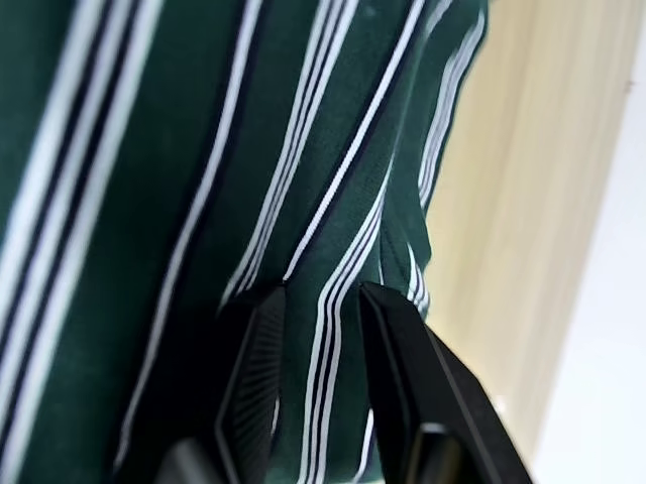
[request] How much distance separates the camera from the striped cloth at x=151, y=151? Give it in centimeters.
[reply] The depth is 6.2 cm.
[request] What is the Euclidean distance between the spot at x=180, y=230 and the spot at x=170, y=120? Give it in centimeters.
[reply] Straight line: 2.3 cm.
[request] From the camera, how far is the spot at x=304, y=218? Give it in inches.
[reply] Close to 3.8 in.
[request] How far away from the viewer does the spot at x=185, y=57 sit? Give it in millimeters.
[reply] It's 61 mm away.
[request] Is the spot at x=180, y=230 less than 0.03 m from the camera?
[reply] No
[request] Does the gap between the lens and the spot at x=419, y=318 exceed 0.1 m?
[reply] No
